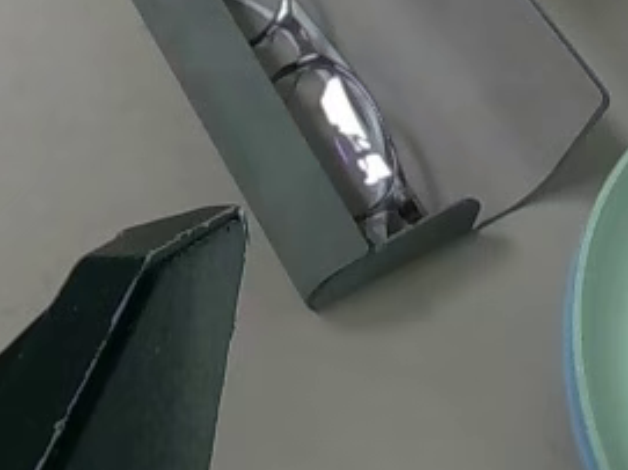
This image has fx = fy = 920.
**Hey, which is nearer the camera, the spot at pixel (589, 15) or the spot at pixel (406, 306)? Answer in a sentence.**
The spot at pixel (406, 306) sits closer.

**I want to know how far the spot at pixel (582, 332) is from the spot at pixel (56, 316). Give it in cm. Answer in a sentence.**
It comes to 17.6 cm.

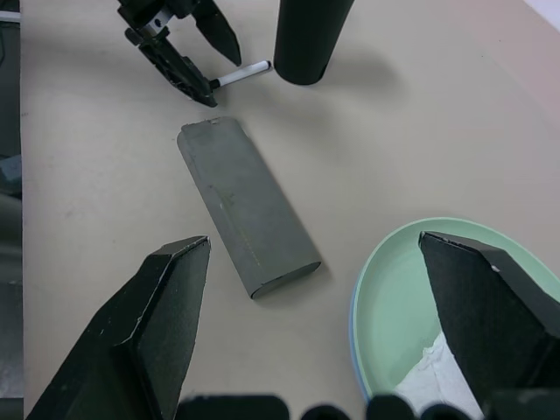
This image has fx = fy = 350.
**Hey, which is nearer the camera, the spot at pixel (66, 318) or the spot at pixel (218, 211)? Answer in a sentence.**
The spot at pixel (66, 318) sits closer.

**I want to know how far the spot at pixel (528, 374) is from the spot at pixel (66, 318). Give it in cm. Answer in a sentence.**
It comes to 24.2 cm.

